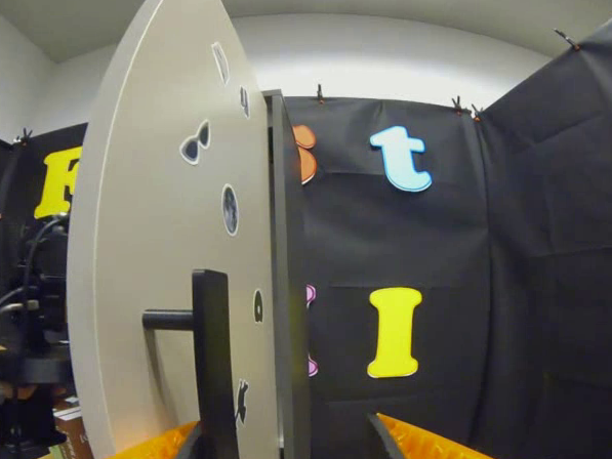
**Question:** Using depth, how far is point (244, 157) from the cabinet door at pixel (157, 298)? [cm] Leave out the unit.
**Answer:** 22.3

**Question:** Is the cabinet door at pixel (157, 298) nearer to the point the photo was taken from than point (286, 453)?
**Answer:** Yes

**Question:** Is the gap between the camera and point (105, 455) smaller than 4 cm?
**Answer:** No

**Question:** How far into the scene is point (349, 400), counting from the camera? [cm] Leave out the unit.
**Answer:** 82.1

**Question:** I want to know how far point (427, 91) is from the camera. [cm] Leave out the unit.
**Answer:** 116.0

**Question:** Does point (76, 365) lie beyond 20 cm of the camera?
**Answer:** No

